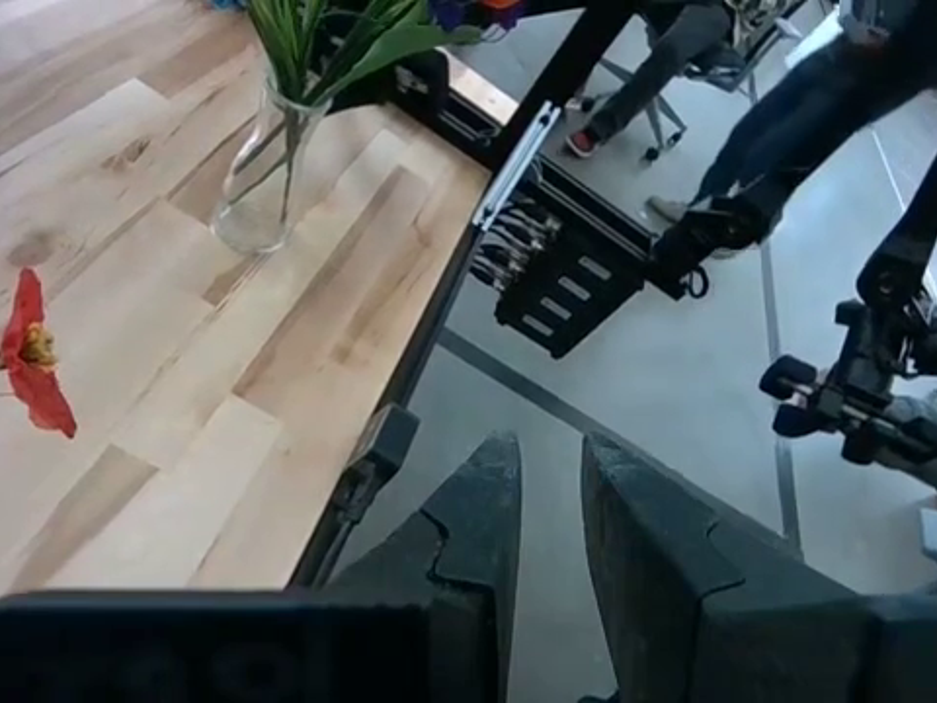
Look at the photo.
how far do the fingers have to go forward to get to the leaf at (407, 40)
Around 0.321 m to go.
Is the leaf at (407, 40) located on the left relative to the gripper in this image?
yes
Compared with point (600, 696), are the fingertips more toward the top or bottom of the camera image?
The fingertips are closer to the top edge than point (600, 696).
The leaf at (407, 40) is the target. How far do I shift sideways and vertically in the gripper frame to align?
Move the gripper 0.067 m left and 0.105 m up.
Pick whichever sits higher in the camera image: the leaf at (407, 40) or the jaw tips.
The leaf at (407, 40) is higher in the camera image.
